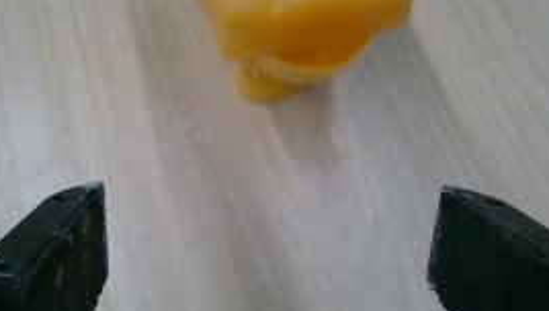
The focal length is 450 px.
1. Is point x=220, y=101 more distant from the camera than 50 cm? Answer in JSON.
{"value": false}
